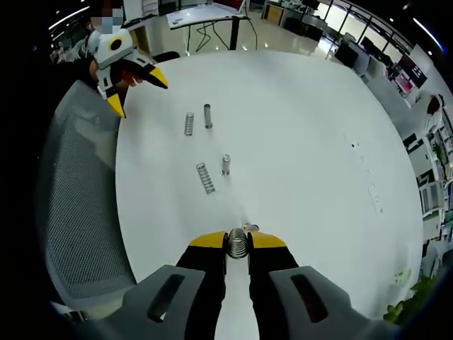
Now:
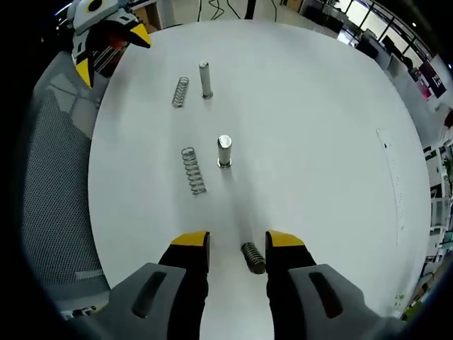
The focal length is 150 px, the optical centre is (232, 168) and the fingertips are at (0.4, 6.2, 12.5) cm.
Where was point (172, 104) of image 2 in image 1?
[184, 133]
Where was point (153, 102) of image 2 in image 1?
[168, 131]
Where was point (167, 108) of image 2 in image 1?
[180, 136]
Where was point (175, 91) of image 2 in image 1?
[185, 124]
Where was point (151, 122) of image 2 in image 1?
[169, 147]
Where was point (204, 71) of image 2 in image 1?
[207, 109]
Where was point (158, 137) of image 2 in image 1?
[177, 157]
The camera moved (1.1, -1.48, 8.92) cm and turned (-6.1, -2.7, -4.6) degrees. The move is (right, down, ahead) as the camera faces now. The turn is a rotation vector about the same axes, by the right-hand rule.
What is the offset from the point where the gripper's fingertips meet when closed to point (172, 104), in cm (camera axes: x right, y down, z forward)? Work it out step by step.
Same point in image 1: (184, 133)
Lens distortion: too large to triangulate
Depth by eye ≈ 19.3 cm
Right of the camera ≈ -8.7 cm
Down from the camera ≈ -9.3 cm
From the fingertips = (right, down, depth) - fingertips = (-8.7, -9.3, 19.3) - (0.4, 6.2, 12.5) = (-9.1, -15.5, 6.8) cm
Is that point where the fingertips would close? no
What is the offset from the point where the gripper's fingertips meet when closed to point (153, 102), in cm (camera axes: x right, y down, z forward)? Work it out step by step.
Same point in image 1: (168, 131)
Lens distortion: too large to triangulate
Depth by eye ≈ 19.5 cm
Right of the camera ≈ -12.1 cm
Down from the camera ≈ -10.2 cm
From the fingertips = (right, down, depth) - fingertips = (-12.1, -10.2, 19.5) - (0.4, 6.2, 12.5) = (-12.5, -16.4, 7.0) cm
Is that point where the fingertips would close? no
